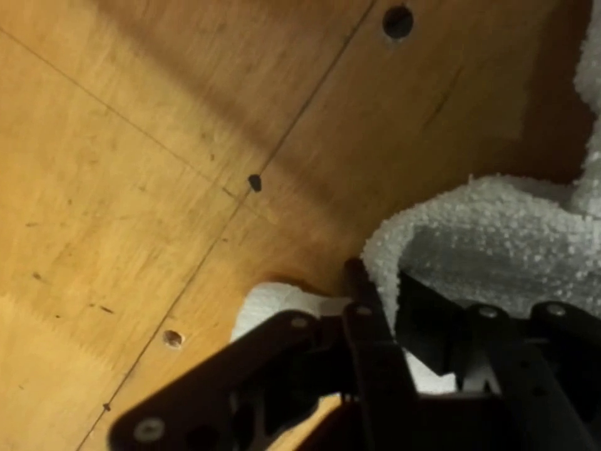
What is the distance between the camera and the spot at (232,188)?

Approximately 17.0 centimeters

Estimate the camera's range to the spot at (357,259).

Approximately 16.8 centimeters

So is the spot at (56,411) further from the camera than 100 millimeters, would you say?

Yep

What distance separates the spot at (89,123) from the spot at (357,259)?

Approximately 11.3 centimeters

